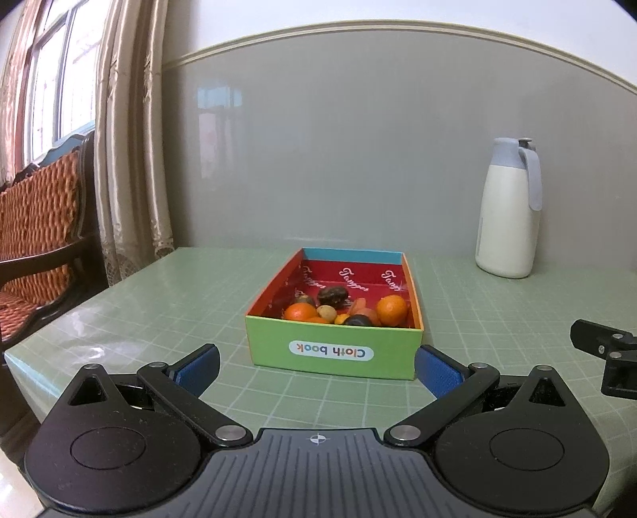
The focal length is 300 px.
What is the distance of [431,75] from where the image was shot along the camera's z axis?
1.651 feet

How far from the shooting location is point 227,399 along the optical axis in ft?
0.788

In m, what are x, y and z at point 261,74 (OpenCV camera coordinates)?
(-0.135, -0.480, 0.585)

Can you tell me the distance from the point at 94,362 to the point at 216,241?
53.0 cm

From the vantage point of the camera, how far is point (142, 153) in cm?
64.6

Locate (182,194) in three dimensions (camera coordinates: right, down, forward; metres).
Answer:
(-0.370, -0.223, 0.736)

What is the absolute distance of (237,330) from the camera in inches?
14.01

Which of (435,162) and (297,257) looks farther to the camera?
(435,162)

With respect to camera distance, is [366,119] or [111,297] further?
[366,119]

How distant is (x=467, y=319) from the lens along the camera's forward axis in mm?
365

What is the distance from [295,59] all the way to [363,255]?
49.2 centimetres

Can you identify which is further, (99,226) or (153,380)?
(99,226)

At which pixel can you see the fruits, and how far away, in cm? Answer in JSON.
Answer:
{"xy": [360, 303], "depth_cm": 35.5}

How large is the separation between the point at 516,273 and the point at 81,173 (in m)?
1.129

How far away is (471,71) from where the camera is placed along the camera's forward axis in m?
0.474

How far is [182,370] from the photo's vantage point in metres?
0.098

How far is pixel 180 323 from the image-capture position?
365 mm

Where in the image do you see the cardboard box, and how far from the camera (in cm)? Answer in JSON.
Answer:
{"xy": [333, 355], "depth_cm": 26.6}

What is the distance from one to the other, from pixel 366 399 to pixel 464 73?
0.662 m
